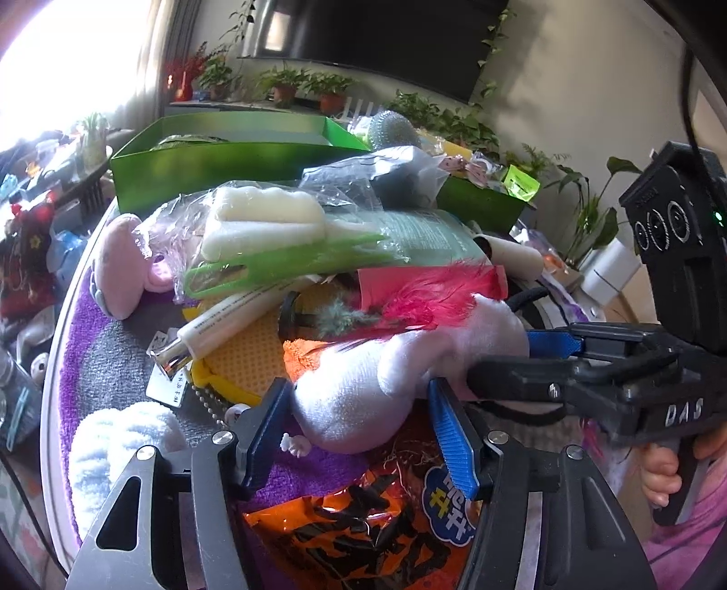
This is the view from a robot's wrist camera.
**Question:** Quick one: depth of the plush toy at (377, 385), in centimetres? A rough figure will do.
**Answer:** 10 cm

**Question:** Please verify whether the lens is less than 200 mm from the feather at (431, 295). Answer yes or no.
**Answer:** yes

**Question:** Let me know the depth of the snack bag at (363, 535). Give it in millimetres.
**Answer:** 78 mm

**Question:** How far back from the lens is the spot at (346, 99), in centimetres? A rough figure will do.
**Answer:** 129 cm

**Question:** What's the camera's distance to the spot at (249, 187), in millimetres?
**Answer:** 144 mm

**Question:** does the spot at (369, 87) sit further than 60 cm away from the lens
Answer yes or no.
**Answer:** yes

